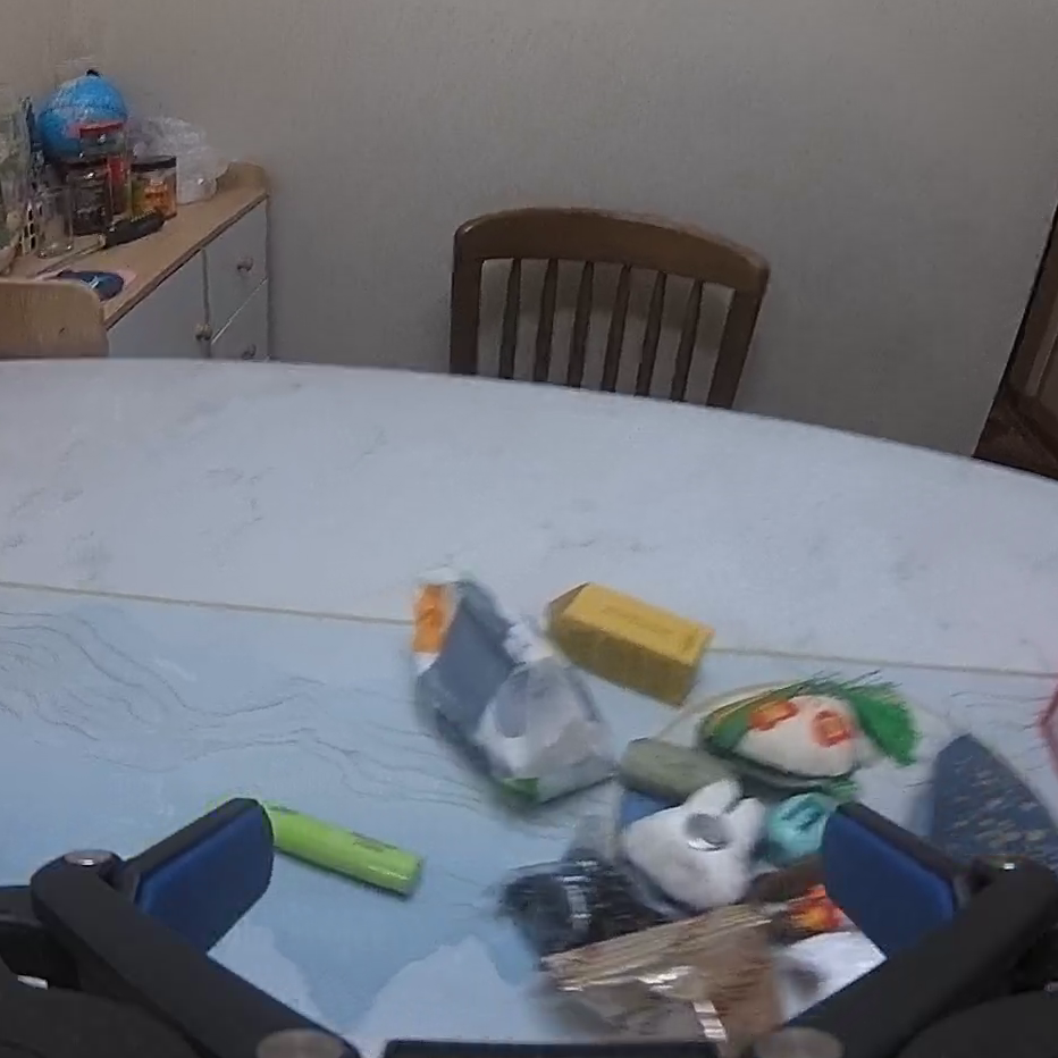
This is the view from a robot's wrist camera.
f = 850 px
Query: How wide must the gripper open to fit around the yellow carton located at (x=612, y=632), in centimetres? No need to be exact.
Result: Maybe 4 centimetres.
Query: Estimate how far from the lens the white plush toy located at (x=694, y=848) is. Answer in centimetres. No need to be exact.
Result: Roughly 32 centimetres from the viewpoint.
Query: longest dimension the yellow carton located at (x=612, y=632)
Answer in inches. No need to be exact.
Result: Around 3 inches, longest side.
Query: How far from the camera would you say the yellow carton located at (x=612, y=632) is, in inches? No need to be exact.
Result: Maybe 16 inches.
